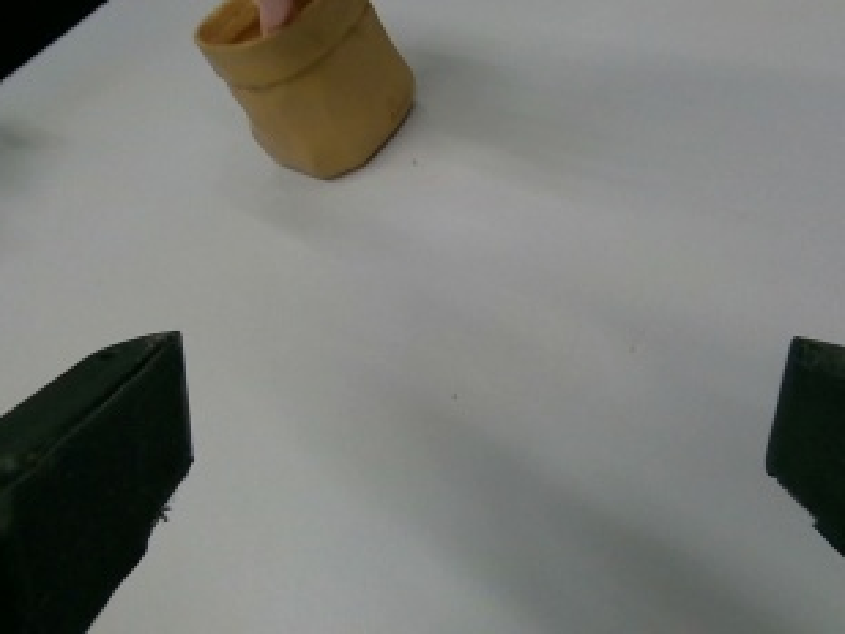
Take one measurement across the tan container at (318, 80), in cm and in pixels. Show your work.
Physical size ≈ 7.2 cm
Edges: (247, 109), (382, 26)
Apparent size = √((382 - 247)² + (109 - 26)²) = 158 px
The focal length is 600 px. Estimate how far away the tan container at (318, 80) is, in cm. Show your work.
Depth = focal length × physical size / apparent size = 600 × 7.2 / 158 = 27.3 cm
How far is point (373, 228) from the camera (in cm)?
26.7
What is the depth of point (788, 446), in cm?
8.4
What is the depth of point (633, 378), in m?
0.189
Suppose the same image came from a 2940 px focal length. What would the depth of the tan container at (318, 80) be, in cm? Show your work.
Depth = focal length × physical size / apparent size = 2940 × 7.2 / 158 = 134.0 cm
